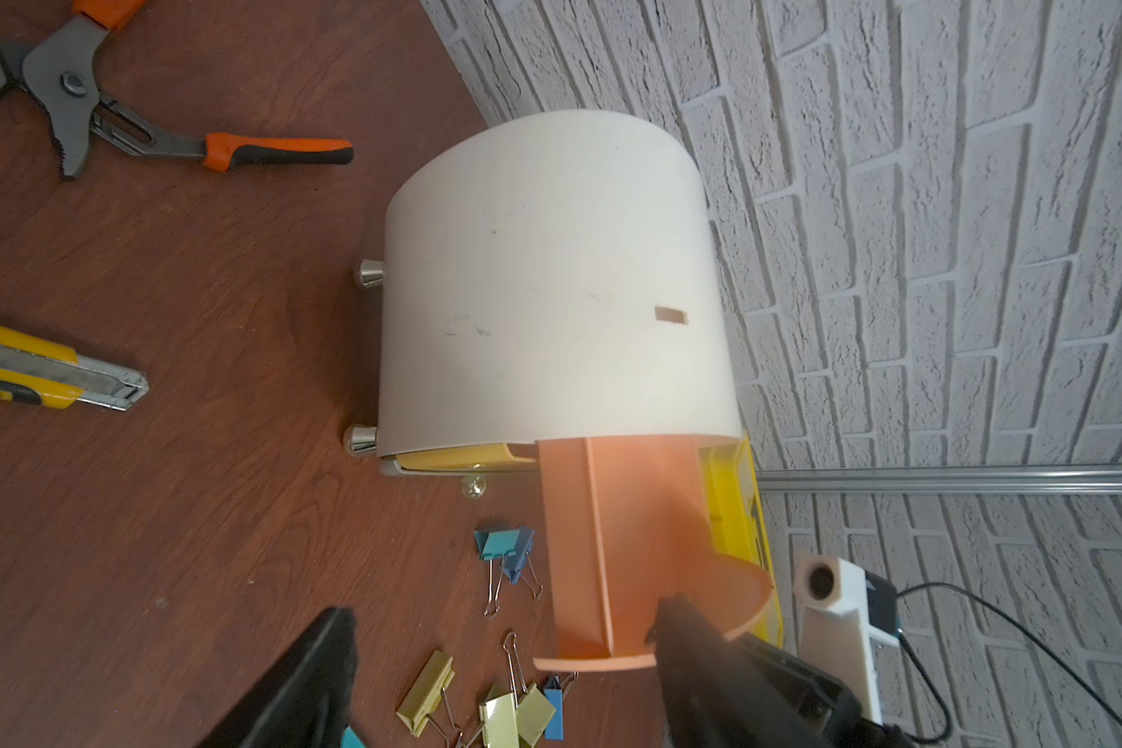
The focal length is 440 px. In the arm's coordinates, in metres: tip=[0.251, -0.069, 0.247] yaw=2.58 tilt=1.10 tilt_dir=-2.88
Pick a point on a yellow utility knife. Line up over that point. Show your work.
Yellow utility knife: pixel (37, 367)
Going straight down, the gripper lands at: (149, 539)
Gap right in the image ≈ -0.058 m
Gap up in the image ≈ 0.075 m
Image right, in the arm's axes = (cos(yaw), sin(yaw)) = (cos(2.58), sin(2.58)) = (-0.846, 0.533)
Image up, in the arm's axes = (-sin(yaw), cos(yaw)) = (-0.533, -0.846)
Move = gap right * image right + gap up * image up = -0.058 * (-0.846, 0.533) + 0.075 * (-0.533, -0.846) = (0.009, -0.094) m
Goal = tip + move = (0.251, -0.069) + (0.009, -0.094) = (0.260, -0.163) m
Length of the move = sqrt(0.009^2 + (-0.094)^2) = 0.094 m
Lined up before moving (within 0.02 m)? 0.094 >= 0.02, so no
